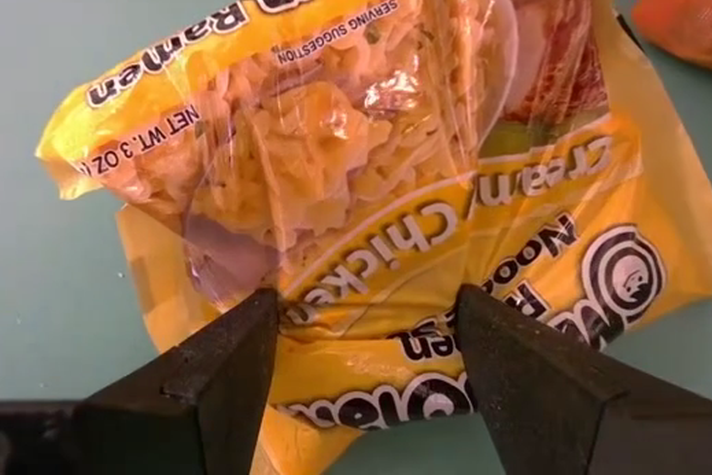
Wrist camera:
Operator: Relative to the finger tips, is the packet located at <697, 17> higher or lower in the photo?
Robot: higher
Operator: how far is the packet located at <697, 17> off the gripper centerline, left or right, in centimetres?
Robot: 8.4 centimetres right
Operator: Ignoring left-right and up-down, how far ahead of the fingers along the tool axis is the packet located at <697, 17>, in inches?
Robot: 1.1 inches
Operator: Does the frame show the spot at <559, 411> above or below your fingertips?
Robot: below
